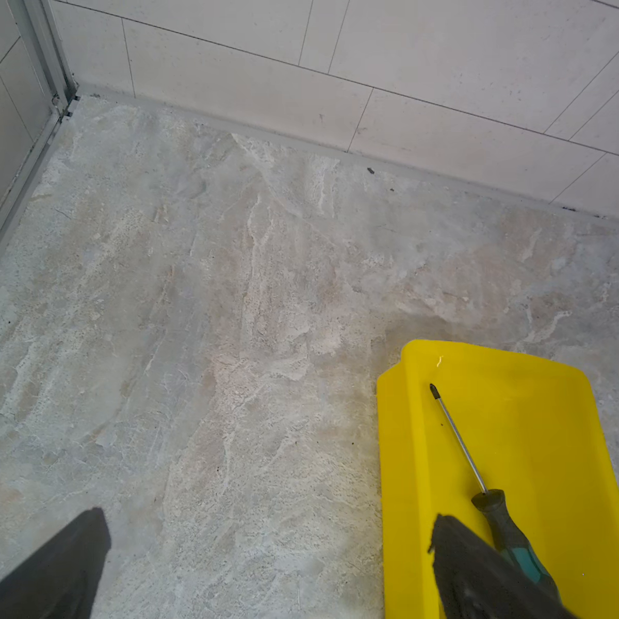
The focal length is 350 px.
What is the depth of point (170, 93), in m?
0.457
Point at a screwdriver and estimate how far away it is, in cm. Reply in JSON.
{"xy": [457, 436], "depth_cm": 33.6}
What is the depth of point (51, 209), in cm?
36.0
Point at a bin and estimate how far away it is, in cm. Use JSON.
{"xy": [541, 428], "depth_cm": 34.2}
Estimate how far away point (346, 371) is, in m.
0.350
